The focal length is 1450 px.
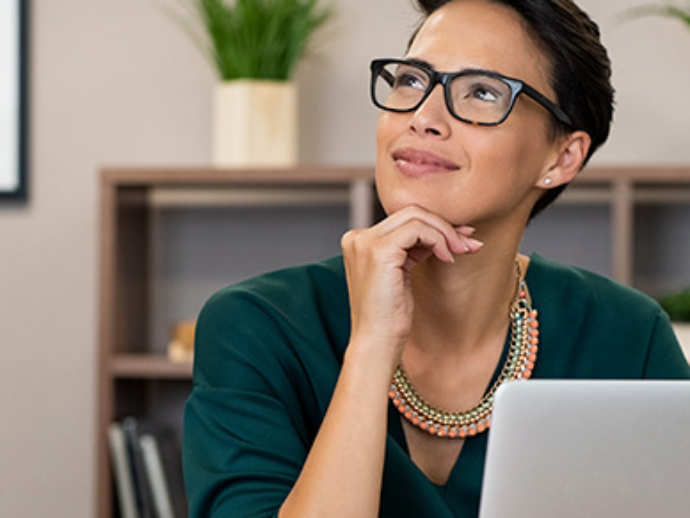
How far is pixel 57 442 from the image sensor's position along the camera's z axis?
3218mm

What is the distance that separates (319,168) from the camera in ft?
9.39

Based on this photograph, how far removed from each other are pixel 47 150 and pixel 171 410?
64cm

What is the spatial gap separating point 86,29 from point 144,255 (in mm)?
525

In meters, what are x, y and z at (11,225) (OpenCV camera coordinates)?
(-0.75, -0.08, 3.23)

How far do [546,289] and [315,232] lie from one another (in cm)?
166

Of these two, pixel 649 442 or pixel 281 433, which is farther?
pixel 281 433

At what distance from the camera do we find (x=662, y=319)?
1552 mm

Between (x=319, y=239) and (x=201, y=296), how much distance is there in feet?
0.96

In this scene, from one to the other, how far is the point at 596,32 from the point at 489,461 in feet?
2.31

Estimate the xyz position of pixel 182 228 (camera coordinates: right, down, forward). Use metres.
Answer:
(-0.36, -0.07, 3.21)

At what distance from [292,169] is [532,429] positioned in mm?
2004

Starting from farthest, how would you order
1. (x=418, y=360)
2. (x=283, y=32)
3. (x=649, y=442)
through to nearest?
(x=283, y=32) > (x=418, y=360) > (x=649, y=442)

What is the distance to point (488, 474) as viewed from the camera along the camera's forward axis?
895mm

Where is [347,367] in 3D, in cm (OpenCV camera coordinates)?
(0, 9, 127)

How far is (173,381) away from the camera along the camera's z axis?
3.19 metres

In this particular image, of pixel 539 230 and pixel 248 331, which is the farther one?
pixel 539 230

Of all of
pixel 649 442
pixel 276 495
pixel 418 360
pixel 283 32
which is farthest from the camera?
pixel 283 32

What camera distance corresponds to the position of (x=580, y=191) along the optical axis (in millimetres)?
2999

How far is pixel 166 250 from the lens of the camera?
3.20 m

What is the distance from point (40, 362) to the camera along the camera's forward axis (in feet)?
10.6

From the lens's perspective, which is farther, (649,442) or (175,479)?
(175,479)

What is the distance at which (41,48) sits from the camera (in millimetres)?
3230
